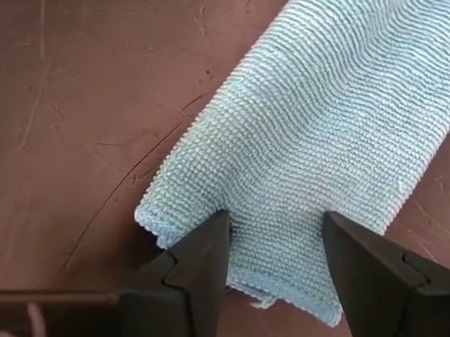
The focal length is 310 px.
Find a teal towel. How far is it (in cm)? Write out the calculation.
Location: (342, 124)
Edges: (240, 61), (423, 171)
Size in the image = √((423 − 240)² + (171 − 61)²) = 214 px
Actual size ≈ 7.9 cm
Depth = focal length × actual size ÷ size in the image = 310 × 7.9 ÷ 214 = 11.4 cm
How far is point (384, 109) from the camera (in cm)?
11.4
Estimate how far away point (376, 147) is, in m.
0.11
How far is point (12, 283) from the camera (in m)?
0.10
